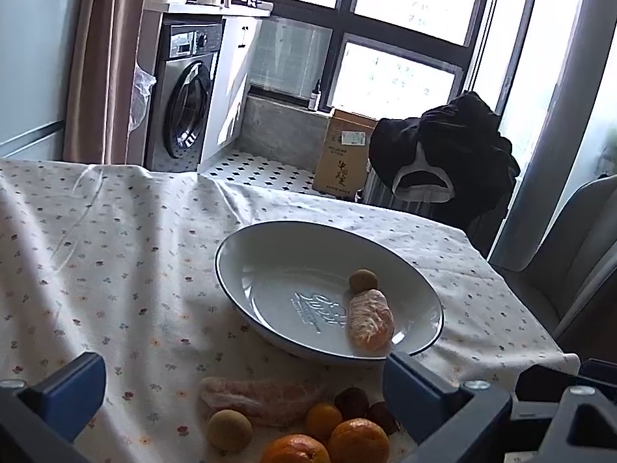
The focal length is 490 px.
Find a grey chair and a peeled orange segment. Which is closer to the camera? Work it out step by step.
Grey chair: at (603, 238), depth ≈ 100.6 cm
Peeled orange segment: at (369, 320), depth ≈ 39.9 cm
Depths: 39.9 < 100.6
Closer to the camera: peeled orange segment
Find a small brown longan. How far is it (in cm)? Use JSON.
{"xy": [362, 278], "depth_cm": 45.2}
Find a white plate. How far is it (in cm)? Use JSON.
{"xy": [271, 275], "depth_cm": 45.3}
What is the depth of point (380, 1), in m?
2.52
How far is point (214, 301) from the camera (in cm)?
41.2
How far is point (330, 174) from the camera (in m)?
2.61
